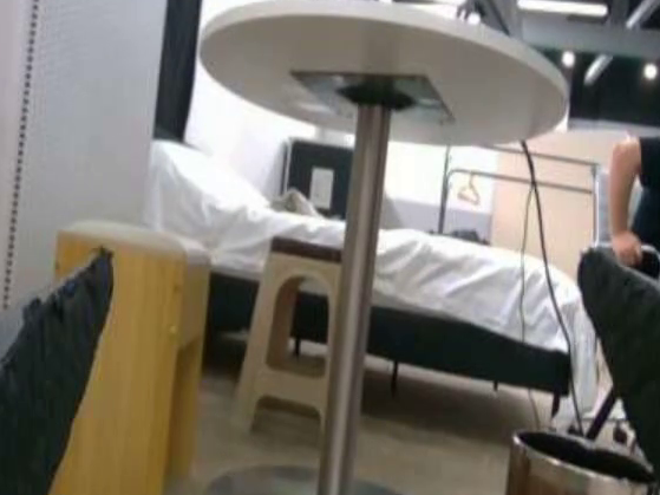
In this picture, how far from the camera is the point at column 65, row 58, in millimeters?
1357 millimeters
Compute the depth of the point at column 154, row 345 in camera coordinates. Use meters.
1.011 meters
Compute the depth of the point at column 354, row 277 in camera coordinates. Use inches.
48.6 inches
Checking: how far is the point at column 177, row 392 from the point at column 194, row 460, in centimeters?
28.2 centimeters
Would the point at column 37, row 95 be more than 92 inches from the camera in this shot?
No
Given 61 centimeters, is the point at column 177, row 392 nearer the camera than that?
No
